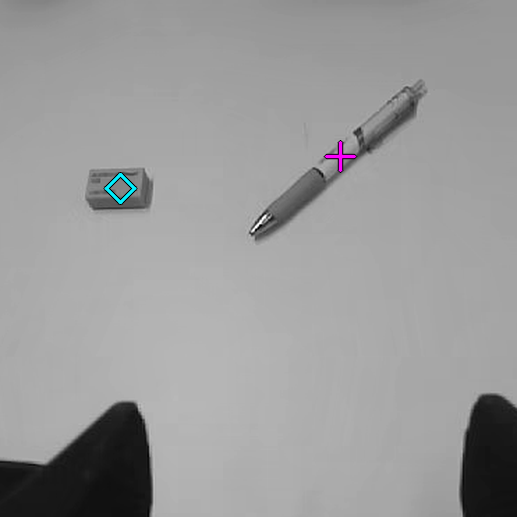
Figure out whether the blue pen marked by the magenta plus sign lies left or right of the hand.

right

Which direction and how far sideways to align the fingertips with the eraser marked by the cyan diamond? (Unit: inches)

left: 3.9 in

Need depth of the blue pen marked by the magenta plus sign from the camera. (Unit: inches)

15.4 in

